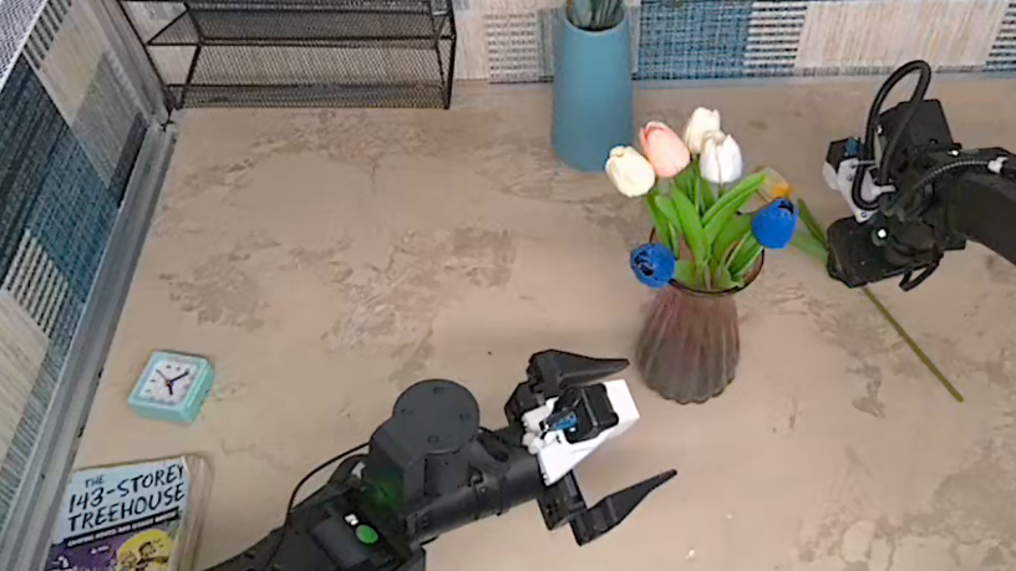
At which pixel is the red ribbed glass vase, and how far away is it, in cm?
(690, 343), 98.6 cm
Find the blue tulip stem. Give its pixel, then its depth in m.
(655, 265), 0.714 m
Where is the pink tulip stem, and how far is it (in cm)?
(666, 147), 77.1 cm
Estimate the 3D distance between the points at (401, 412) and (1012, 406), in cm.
65.6
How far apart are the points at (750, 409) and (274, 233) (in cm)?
56.8
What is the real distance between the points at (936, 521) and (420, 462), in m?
0.540
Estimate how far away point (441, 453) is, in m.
0.594
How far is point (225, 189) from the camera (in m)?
1.134
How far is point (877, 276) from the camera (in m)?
0.928
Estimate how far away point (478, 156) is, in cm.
116.9
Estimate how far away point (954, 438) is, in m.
0.935
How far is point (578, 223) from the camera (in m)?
1.101
